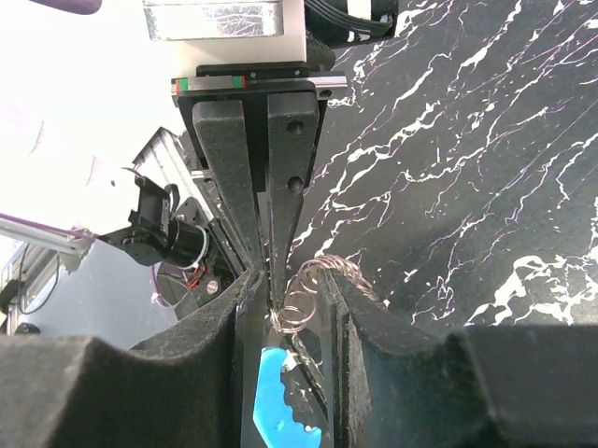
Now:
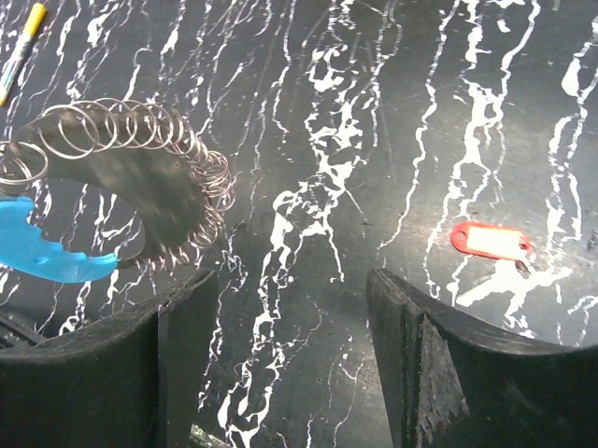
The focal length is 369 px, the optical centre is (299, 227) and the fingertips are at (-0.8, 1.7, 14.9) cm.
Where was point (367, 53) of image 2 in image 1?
out of view
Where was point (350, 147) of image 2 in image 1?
out of view
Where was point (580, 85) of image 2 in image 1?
out of view
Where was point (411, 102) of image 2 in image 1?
out of view
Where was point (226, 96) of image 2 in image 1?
[512, 134]
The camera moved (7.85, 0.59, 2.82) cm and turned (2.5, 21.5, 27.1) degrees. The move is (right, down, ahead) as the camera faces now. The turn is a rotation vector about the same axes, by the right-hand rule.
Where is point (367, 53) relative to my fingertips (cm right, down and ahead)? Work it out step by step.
Match in image 1: out of view, so can't triangulate
Depth by eye ≈ 31.0 cm
Right of the camera ≈ 5.8 cm
Down from the camera ≈ -14.8 cm
Offset = (right, down, depth) − fingertips = (5.8, -14.8, 31.0) − (-0.8, 1.7, 14.9) = (6.6, -16.5, 16.1) cm
Between the fingers? no
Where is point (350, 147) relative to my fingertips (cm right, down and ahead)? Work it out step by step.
Match in image 1: out of view, so can't triangulate
Depth by eye ≈ 30.1 cm
Right of the camera = (x − centre x) × depth / focal length = (350 − 299) × 30.1 / 369 = 4.2 cm
Down from the camera = (y − centre y) × depth / focal length = (147 − 227) × 30.1 / 369 = -6.5 cm
Offset = (right, down, depth) − fingertips = (4.2, -6.5, 30.1) − (-0.8, 1.7, 14.9) = (5.0, -8.2, 15.2) cm
Between the fingers? no
